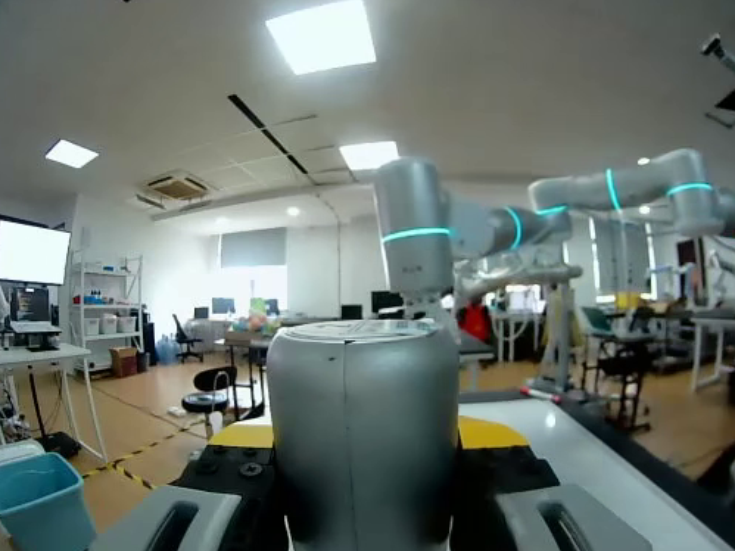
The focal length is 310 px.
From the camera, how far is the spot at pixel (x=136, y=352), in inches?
136.0 in
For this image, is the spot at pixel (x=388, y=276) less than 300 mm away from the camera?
no
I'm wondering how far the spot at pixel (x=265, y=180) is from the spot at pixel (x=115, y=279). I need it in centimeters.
287.8 cm
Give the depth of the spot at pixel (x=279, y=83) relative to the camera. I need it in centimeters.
198.1 cm
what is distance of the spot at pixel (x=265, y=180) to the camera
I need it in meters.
3.897 m
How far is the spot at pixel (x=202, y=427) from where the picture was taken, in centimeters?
206.6 cm
